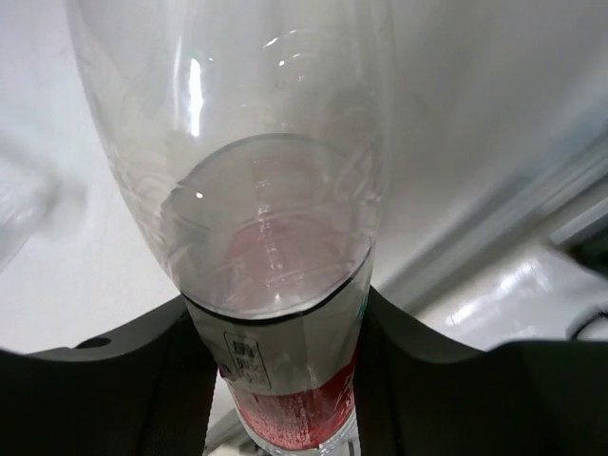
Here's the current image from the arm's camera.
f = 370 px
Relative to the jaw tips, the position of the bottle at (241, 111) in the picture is higher.
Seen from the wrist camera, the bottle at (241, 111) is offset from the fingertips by 0.8 inches left.
